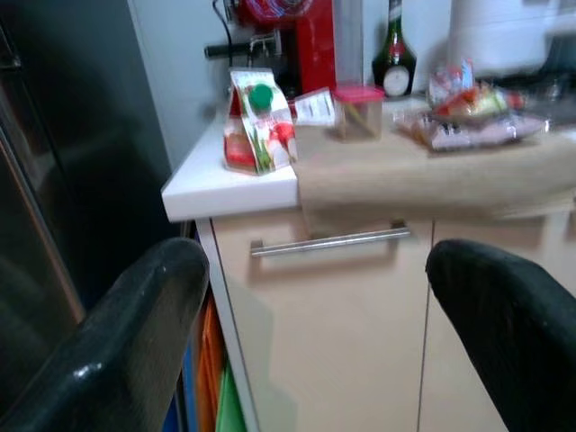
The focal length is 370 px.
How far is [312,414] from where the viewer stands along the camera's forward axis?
0.64 metres

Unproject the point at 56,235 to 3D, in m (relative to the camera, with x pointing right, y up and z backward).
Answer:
(-0.275, -0.022, -0.433)

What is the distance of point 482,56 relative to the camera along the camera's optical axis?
704 millimetres

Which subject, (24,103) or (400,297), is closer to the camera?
(24,103)

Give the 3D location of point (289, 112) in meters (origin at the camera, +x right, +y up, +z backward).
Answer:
(0.001, 0.131, -0.462)

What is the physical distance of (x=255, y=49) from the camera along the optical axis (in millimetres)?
731

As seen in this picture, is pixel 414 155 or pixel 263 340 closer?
pixel 414 155

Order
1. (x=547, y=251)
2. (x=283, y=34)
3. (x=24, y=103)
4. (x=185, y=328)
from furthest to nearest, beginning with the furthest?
(x=283, y=34) → (x=547, y=251) → (x=24, y=103) → (x=185, y=328)

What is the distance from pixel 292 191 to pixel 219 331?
0.27m

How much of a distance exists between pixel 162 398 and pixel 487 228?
1.663 ft

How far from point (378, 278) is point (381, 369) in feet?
0.61

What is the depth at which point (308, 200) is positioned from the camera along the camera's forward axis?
42.8 cm

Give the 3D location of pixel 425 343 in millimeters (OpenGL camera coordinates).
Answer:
(217, -200, -578)

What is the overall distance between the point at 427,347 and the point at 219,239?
14.86 inches

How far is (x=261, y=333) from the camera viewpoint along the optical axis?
1.801ft

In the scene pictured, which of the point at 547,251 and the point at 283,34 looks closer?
the point at 547,251

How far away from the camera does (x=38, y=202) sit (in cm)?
41.4

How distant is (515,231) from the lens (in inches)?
19.38

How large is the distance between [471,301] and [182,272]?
0.07 metres

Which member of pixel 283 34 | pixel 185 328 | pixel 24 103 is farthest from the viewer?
pixel 283 34

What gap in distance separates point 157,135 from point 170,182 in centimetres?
47.3

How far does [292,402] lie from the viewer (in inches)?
24.59

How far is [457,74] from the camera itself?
0.47 m
